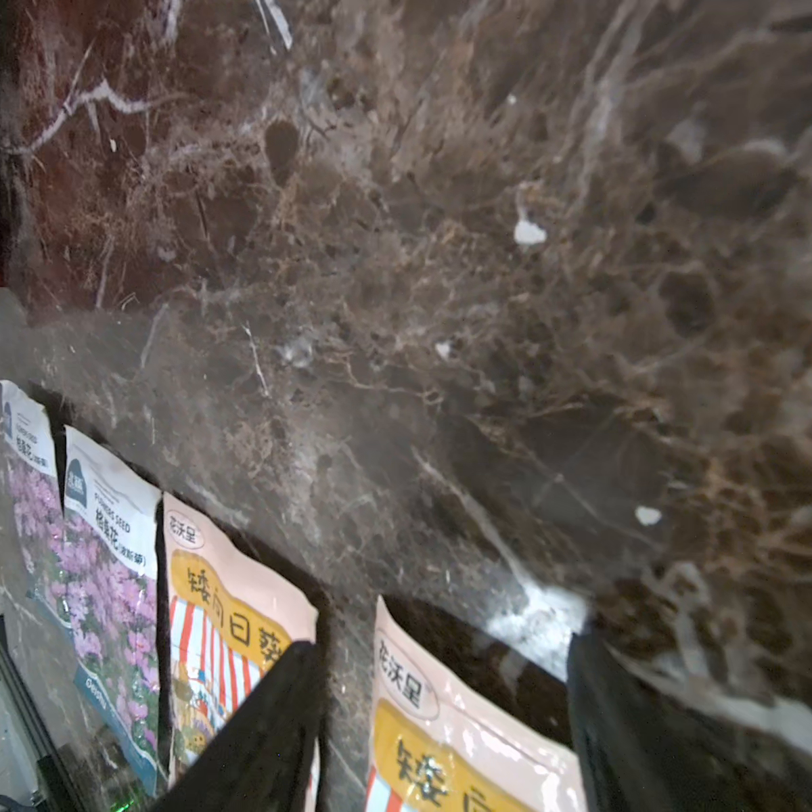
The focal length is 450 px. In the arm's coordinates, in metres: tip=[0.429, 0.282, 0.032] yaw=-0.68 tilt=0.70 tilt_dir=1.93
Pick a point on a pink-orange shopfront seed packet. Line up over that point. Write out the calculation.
Pink-orange shopfront seed packet: at (456, 756)
Spot straight below the gripper: (490, 619)
Offset right in the picture ~ -0.005 m
Offset up in the picture ~ -0.032 m
Picture right, in the arm's axes = (cos(yaw), sin(yaw)) = (cos(-0.68), sin(-0.68)) = (0.778, -0.629)
Picture up, in the arm's axes = (-sin(yaw), cos(yaw)) = (0.629, 0.778)
Move = offset right * picture right + offset up * picture up = -0.005 * (0.778, -0.629) + (-0.032) * (0.629, 0.778) = (-0.024, -0.022) m
Goal = tip + move = (0.429, 0.282) + (-0.024, -0.022) = (0.405, 0.260) m
Distance to move = sqrt((-0.024)**2 + (-0.022)**2) = 0.033 m
Lined up before moving (within 0.02 m)? 0.033 >= 0.02, so no
